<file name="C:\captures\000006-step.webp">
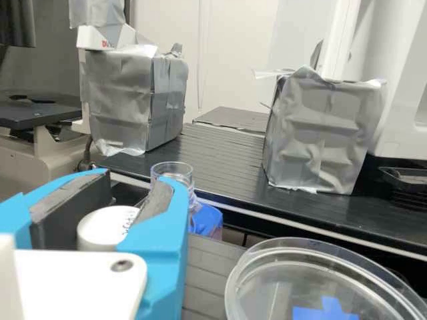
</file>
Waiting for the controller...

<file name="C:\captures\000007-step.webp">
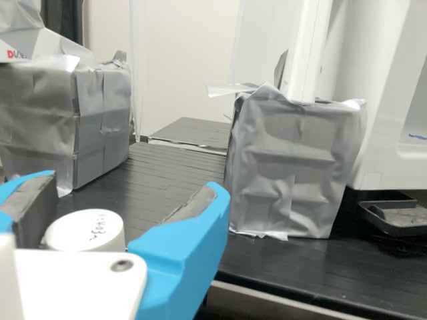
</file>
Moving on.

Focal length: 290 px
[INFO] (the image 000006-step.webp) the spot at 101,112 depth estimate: 0.36 meters
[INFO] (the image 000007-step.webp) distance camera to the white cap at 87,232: 0.15 meters
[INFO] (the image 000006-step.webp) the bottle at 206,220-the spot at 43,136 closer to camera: the bottle at 206,220
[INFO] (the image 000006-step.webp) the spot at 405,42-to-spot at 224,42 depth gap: 0.83 meters
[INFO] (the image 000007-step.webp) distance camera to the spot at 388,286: 0.20 meters
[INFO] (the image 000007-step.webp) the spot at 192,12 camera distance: 1.00 meters
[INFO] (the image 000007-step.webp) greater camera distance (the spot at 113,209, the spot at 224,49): the spot at 224,49
